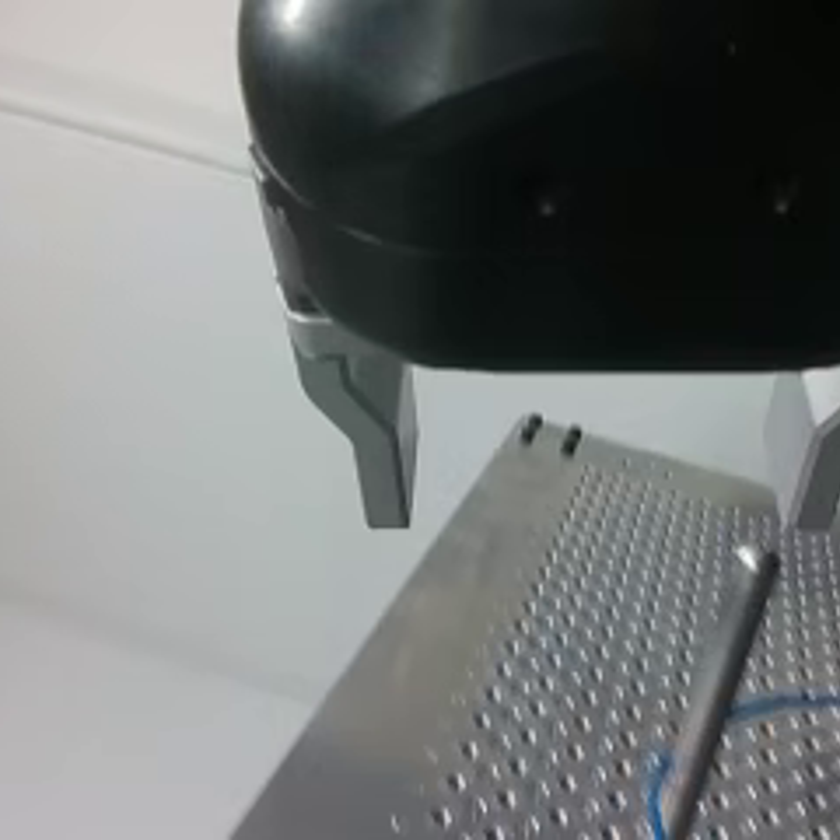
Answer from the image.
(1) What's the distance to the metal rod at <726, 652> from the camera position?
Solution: 10.9 inches
